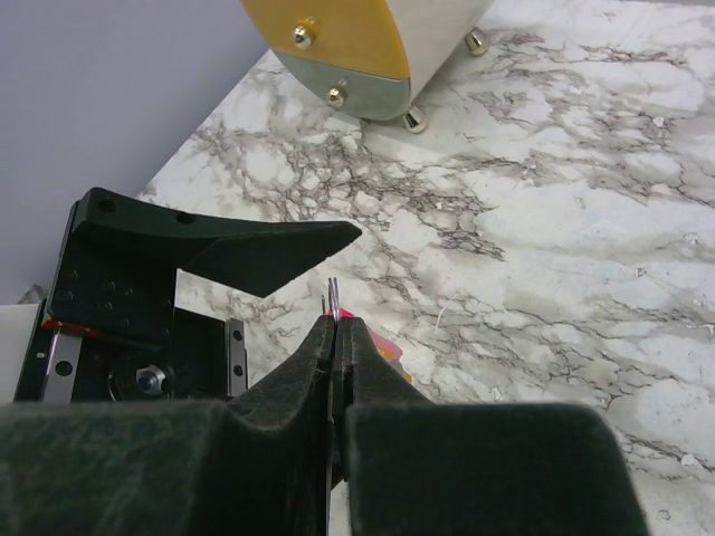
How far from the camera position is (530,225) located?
39.0cm

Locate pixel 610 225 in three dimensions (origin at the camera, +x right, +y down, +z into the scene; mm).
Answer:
(208, -37, 361)

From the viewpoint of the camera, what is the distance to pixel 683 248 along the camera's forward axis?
0.330 meters

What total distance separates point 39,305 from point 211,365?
0.080 meters

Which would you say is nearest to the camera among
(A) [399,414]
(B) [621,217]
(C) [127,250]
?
(A) [399,414]

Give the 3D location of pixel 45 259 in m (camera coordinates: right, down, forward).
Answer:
(-0.489, -0.016, 0.676)

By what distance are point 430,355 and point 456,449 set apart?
0.350 metres

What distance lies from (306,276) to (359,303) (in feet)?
0.245

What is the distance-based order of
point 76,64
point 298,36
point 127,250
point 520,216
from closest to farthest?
point 127,250 → point 520,216 → point 298,36 → point 76,64

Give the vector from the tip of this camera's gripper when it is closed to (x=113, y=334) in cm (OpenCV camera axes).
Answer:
(-9.4, 0.8, 3.0)

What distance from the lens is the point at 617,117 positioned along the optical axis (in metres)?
0.405

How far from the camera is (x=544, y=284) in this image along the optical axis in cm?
36.1

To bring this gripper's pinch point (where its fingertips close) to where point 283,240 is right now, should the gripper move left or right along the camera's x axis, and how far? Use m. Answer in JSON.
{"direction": "left", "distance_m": 0.029}

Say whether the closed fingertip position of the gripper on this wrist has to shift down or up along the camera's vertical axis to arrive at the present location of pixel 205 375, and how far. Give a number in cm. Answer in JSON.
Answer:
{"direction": "down", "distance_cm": 3.4}

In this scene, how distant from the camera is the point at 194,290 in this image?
53.0 centimetres

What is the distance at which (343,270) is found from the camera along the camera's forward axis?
452 millimetres

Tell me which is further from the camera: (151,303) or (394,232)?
(394,232)

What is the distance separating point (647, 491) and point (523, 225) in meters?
0.219

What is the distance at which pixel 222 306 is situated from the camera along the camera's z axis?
19.61 inches

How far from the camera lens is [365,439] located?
0.033 metres

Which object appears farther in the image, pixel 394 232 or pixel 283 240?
pixel 394 232

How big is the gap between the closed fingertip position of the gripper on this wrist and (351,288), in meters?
0.288

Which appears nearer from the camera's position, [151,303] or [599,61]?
[151,303]

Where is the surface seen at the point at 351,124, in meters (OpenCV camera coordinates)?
(-0.010, -0.183, 0.553)

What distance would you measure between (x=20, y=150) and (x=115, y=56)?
184mm

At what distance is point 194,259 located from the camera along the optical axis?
0.206m

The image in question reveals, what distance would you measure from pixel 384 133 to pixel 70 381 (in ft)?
1.424
